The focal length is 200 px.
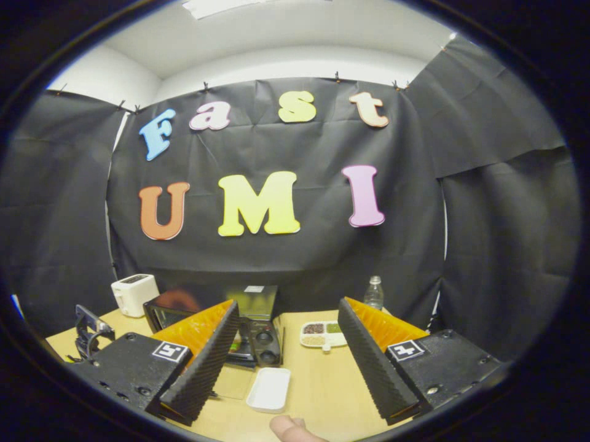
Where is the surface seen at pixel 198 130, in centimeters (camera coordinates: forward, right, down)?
(88.5, -52.1, -56.6)

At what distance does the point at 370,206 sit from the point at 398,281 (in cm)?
43.0

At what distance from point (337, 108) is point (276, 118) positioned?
13.43 inches

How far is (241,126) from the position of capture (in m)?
0.91

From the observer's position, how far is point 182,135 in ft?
2.87

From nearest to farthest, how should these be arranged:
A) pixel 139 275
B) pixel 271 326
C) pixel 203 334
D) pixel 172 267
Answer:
pixel 203 334, pixel 271 326, pixel 139 275, pixel 172 267

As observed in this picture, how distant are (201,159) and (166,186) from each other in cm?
23.9

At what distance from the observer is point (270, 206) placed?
0.88 metres

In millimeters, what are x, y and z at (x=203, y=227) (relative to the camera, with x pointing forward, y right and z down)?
(845, -420, 32)

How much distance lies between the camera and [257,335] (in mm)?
351

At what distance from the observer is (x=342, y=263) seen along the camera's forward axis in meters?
0.84

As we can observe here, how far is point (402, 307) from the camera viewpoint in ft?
2.62

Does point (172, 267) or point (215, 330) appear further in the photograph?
point (172, 267)

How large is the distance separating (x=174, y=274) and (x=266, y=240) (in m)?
0.51

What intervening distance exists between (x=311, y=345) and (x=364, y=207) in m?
0.67

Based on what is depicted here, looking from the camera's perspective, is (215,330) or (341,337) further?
(341,337)

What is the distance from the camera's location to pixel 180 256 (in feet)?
2.70

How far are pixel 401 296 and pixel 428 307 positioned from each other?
0.690 feet

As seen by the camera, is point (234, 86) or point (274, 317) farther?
point (234, 86)

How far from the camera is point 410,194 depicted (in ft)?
2.78

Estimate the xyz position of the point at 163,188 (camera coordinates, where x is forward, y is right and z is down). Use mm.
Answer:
(846, -671, -193)

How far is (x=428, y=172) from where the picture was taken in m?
0.83

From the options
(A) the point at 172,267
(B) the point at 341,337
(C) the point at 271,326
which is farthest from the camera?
(A) the point at 172,267
